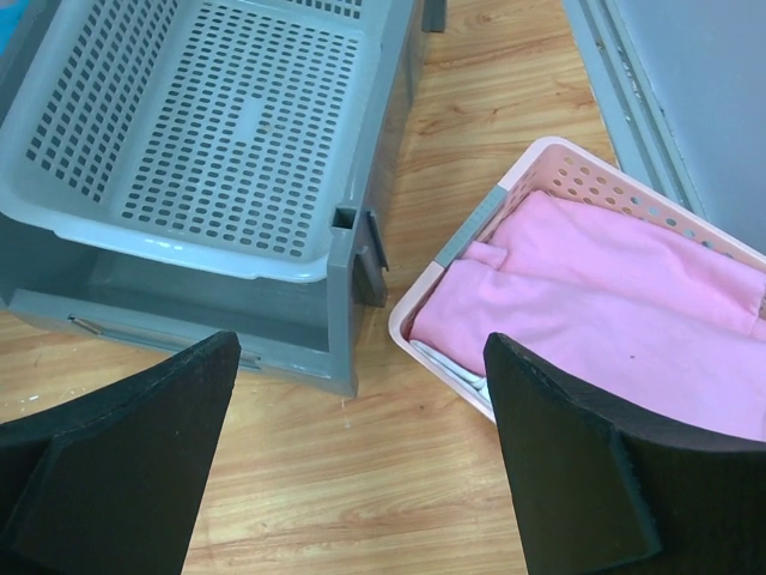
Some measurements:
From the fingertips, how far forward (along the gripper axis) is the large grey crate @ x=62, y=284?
179 millimeters or so.
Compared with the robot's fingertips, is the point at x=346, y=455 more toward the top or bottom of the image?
The point at x=346, y=455 is nearer the bottom of the image than the robot's fingertips.
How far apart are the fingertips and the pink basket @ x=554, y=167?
The fingertips are 304 millimeters from the pink basket.
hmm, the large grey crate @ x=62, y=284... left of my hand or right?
left
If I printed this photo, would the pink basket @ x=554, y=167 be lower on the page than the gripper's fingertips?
No.
